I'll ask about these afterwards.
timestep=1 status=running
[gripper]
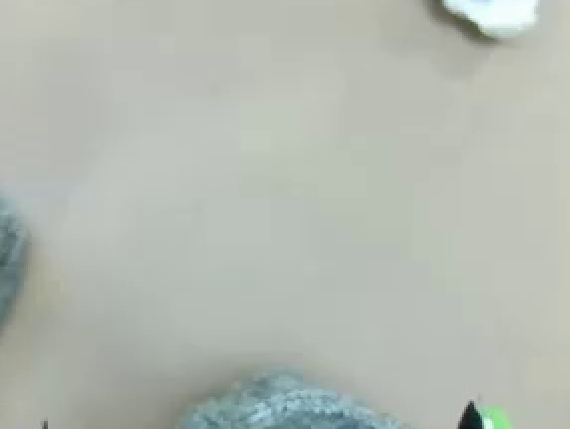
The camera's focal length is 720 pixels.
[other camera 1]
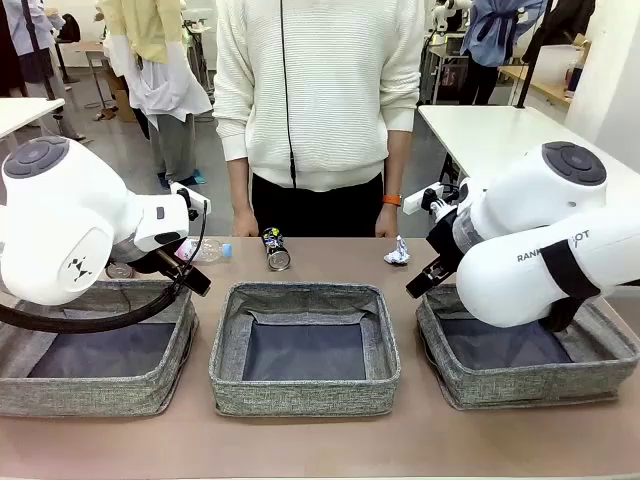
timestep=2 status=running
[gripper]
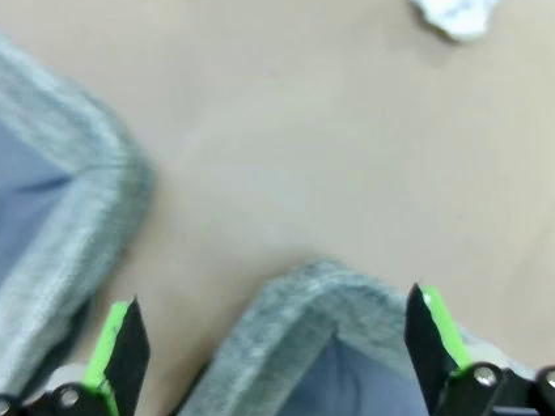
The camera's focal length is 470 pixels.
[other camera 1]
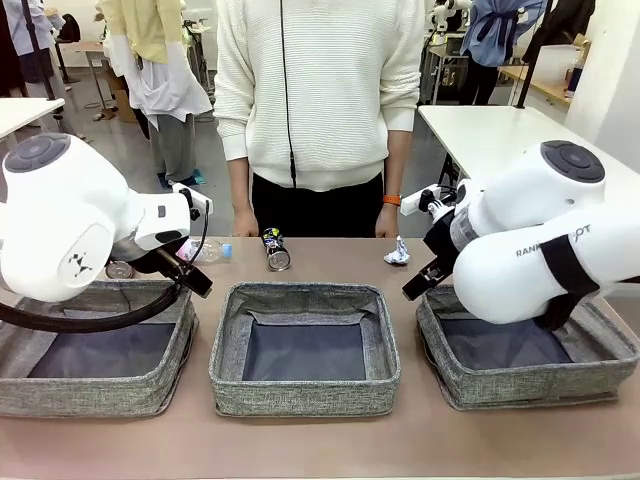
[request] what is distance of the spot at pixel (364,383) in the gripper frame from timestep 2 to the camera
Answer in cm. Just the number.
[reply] 24.6
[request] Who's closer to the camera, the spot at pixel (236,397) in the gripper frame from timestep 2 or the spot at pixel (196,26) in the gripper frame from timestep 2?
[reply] spot at pixel (236,397) in the gripper frame from timestep 2
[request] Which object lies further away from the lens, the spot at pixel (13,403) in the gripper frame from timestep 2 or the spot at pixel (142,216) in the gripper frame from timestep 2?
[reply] spot at pixel (142,216) in the gripper frame from timestep 2
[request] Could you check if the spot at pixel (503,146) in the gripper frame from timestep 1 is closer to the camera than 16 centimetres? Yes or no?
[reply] no
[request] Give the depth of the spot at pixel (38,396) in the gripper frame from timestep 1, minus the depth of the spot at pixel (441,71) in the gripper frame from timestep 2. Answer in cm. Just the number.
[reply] -4.2
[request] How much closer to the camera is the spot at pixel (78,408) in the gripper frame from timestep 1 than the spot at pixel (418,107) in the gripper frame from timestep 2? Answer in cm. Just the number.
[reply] 3.6
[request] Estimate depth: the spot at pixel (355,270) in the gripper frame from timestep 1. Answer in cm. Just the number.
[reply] 26.1
